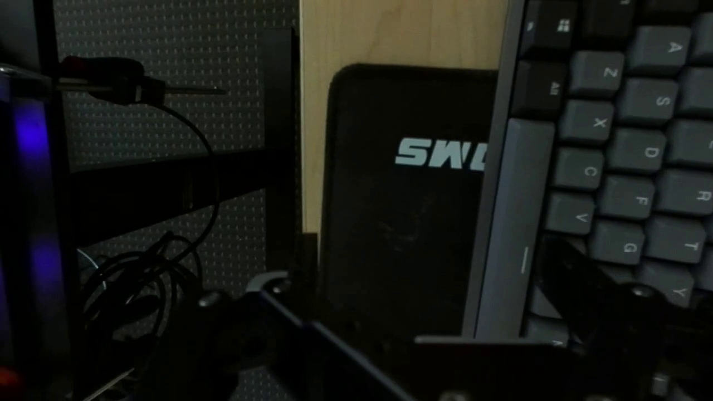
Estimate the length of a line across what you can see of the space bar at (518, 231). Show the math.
Actual size: about 1.9 cm
Endpoints: (492, 227), (536, 234)
Size in the image = sqrt((536 - 492)^2 + (234 - 227)^2) = 45 px
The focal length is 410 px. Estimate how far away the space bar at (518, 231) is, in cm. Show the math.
Depth = focal length * actual size / size in the image = 410 * 1.9 / 45 = 17.3 cm
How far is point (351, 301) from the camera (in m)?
0.231
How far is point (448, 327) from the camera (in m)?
0.221
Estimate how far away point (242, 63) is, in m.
1.037
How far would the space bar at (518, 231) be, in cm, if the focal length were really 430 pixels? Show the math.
Depth = focal length * actual size / size in the image = 430 * 1.9 / 45 = 18.2 cm
